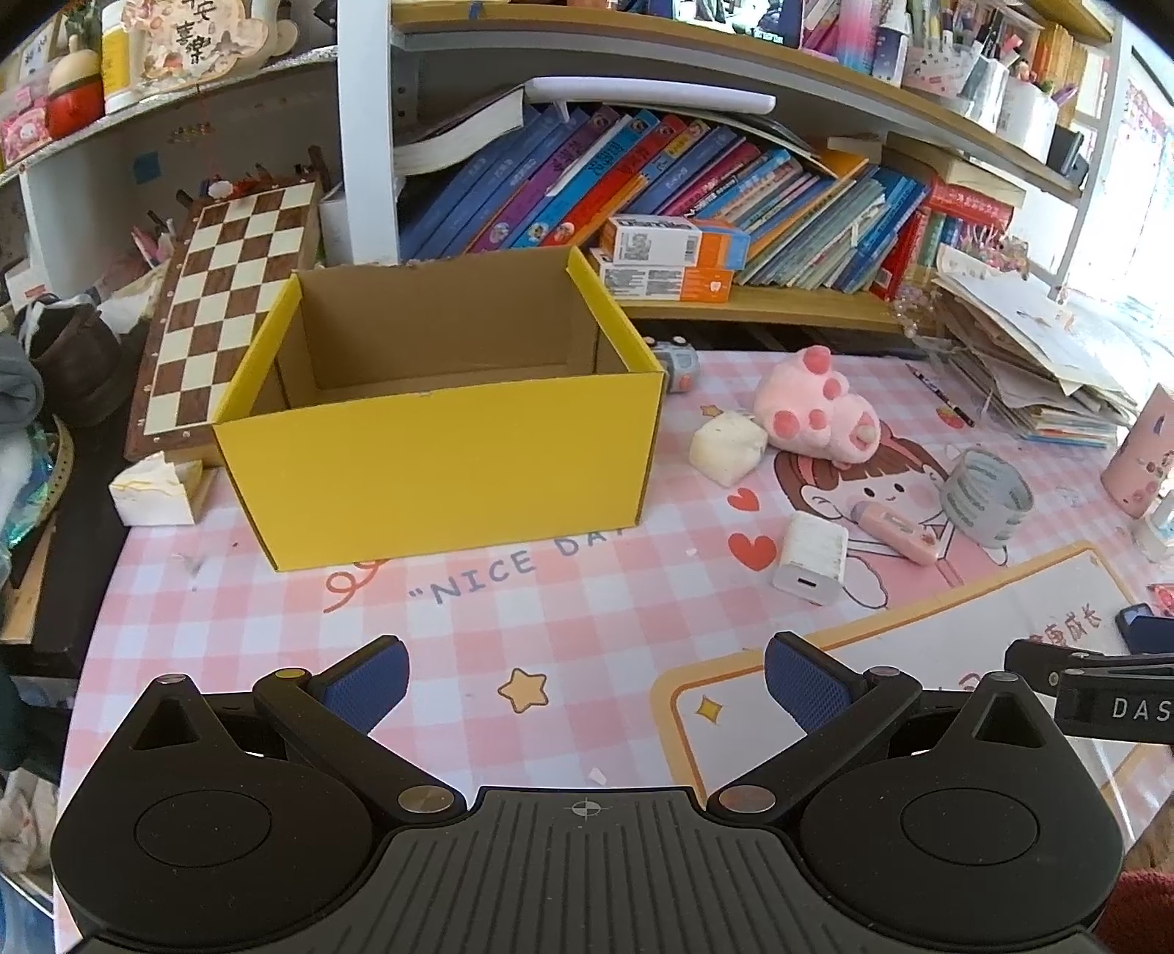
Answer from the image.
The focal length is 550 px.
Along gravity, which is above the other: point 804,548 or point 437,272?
point 437,272
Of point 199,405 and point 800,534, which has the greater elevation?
point 199,405
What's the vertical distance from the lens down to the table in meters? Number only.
0.264
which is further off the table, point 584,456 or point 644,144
point 644,144
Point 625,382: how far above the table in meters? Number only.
0.114
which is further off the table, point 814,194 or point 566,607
point 814,194
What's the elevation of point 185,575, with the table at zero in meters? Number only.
0.000
